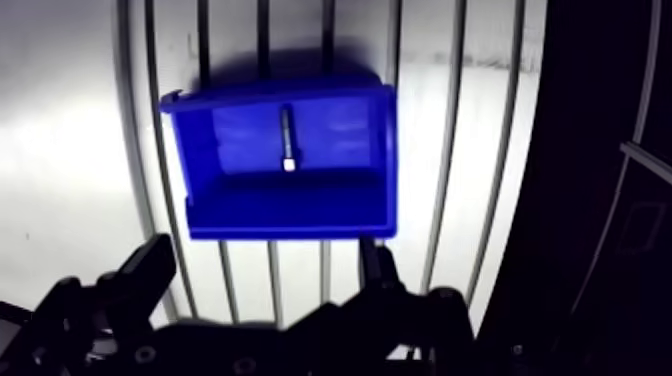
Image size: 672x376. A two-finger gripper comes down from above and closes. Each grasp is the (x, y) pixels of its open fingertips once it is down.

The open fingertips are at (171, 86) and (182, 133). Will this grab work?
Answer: No

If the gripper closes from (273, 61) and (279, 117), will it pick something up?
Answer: Yes

